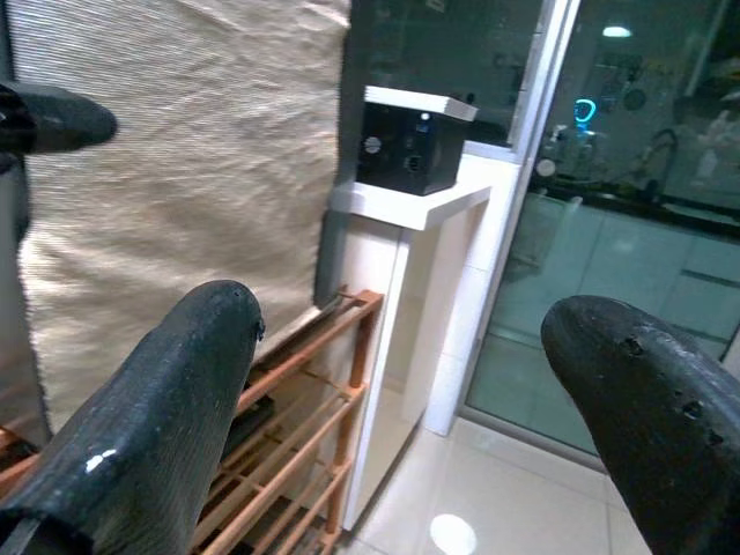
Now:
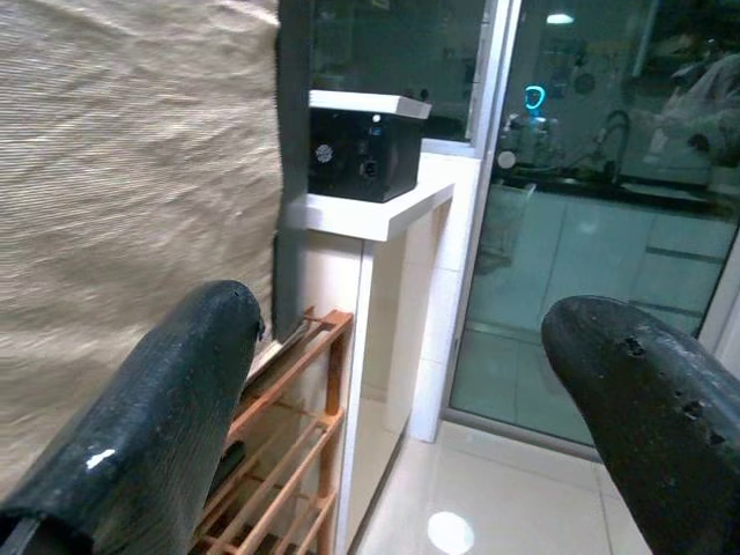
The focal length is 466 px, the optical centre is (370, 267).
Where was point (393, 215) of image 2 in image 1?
[432, 207]
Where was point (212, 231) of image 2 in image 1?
[277, 199]
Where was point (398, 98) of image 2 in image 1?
[447, 99]
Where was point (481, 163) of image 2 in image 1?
[520, 169]
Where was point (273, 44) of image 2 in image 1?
[342, 43]
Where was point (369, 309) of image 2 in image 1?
[400, 292]
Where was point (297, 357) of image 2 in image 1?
[329, 327]
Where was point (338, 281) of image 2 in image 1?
[373, 263]
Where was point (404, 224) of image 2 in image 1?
[440, 219]
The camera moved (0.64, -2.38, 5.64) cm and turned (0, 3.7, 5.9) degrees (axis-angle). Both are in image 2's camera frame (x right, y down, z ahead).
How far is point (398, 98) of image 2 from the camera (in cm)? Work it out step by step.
Same point in image 1: (447, 99)
Lens distortion: small
With the camera's turn undone = (447, 99) rotated by (0, -3.7, -5.9) degrees = (399, 95)
Shift in y = 95 − 98 = -3 px, too small to triangulate
Depth by eye ≈ 68.0 cm
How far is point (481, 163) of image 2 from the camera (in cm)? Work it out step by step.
Same point in image 1: (520, 169)
Lens distortion: small
With the camera's turn undone = (520, 169) rotated by (0, -3.7, -5.9) degrees = (477, 158)
Shift in y = 158 − 163 = -5 px, too small to triangulate
Depth by eye ≈ 102.1 cm
